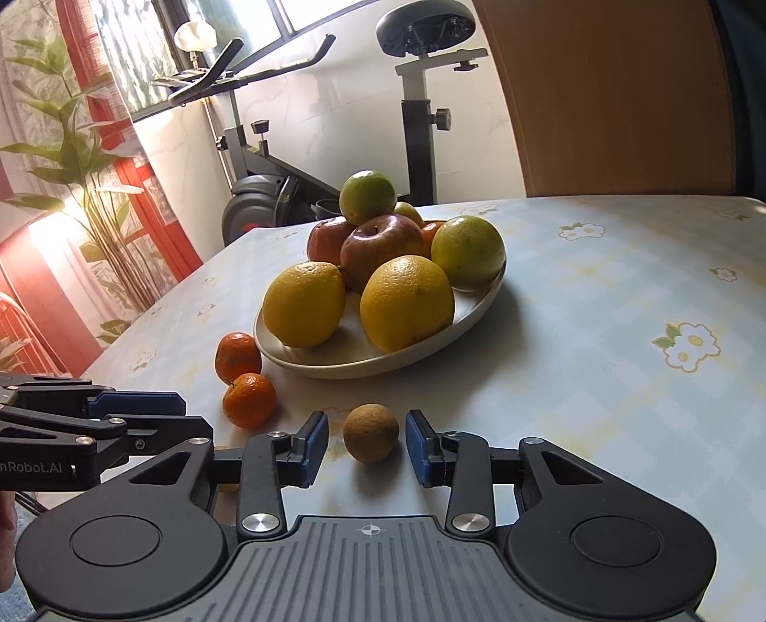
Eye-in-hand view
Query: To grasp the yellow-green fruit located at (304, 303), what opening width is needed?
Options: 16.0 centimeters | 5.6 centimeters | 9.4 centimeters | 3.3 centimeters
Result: 5.6 centimeters
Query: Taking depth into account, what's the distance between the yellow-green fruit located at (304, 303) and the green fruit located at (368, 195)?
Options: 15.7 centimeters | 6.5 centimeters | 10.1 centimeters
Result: 10.1 centimeters
